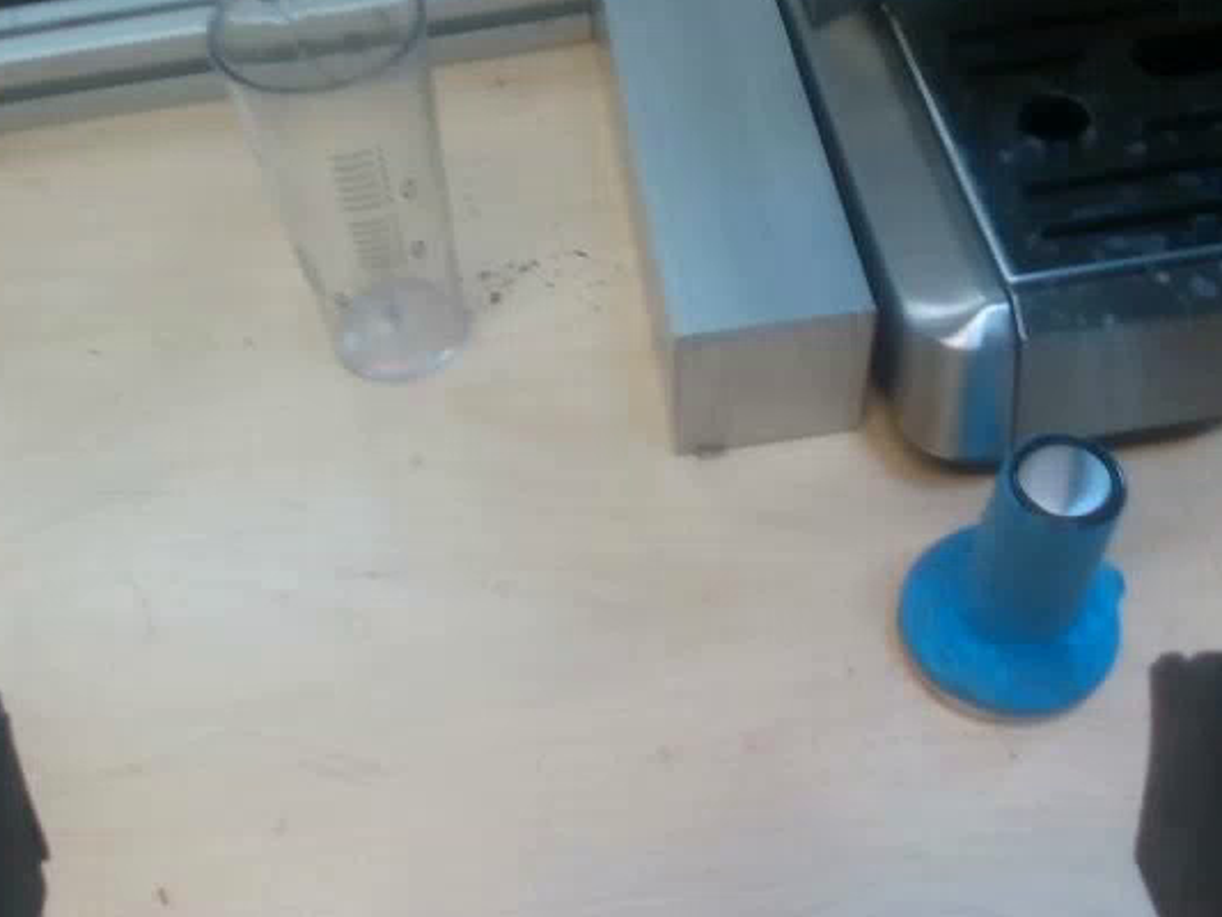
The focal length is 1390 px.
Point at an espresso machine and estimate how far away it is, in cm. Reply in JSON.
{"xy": [1069, 173], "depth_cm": 35.0}
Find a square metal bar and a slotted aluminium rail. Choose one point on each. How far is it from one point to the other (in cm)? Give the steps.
Square metal bar: at (739, 196), depth ≈ 36.5 cm
Slotted aluminium rail: at (127, 40), depth ≈ 46.7 cm
Gap in the image plane ≈ 20.3 cm
Depth gap = 46.7 − 36.5 = 10.2 cm
Distance = √(gap in the image plane² + depth gap²) = √(20.3² + 10.2²) = 22.7 cm
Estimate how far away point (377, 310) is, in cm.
37.7
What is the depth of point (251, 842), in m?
0.33
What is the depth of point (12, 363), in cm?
42.3
